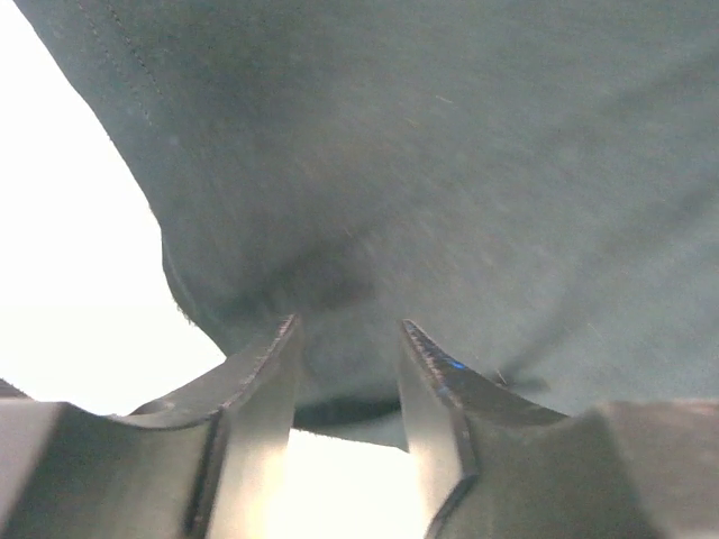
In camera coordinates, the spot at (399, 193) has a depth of 0.15 m.
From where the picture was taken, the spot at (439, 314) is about 0.18 m away.
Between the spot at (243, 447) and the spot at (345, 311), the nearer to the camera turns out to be the spot at (243, 447).
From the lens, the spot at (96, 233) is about 0.15 m away.
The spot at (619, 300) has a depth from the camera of 0.18 m.
